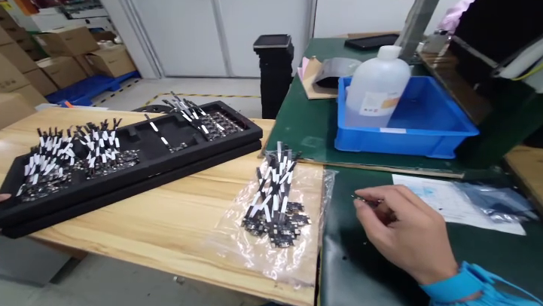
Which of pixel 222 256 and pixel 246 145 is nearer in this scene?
pixel 222 256

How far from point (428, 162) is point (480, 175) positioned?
8.9cm

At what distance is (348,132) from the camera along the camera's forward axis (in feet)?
1.548

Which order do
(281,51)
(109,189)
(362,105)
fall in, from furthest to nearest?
(281,51)
(362,105)
(109,189)

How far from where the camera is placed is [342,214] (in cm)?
40.5

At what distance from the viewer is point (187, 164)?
471 mm

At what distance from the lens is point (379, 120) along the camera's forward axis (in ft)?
1.712

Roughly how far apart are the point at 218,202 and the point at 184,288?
0.768m

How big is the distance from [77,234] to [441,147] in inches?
25.97

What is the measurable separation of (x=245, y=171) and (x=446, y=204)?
33.7 cm

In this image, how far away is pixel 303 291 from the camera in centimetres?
32.1

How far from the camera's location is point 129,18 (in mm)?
2052

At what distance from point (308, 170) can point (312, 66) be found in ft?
1.763

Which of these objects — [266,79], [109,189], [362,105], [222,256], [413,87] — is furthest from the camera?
[266,79]

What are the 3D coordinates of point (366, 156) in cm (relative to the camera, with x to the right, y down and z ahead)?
(18.0, 0.6, 49.1)

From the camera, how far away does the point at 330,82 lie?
28.20 inches

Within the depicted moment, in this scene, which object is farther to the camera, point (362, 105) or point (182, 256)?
point (362, 105)

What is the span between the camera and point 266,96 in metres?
1.187

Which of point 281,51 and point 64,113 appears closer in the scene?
point 64,113

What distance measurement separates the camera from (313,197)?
433 mm

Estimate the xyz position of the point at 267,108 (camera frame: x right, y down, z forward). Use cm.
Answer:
(-2.3, -30.2, 120.8)

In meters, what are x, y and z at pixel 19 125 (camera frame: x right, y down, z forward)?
(-0.827, -0.117, 0.679)

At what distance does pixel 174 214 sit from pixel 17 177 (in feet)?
1.118
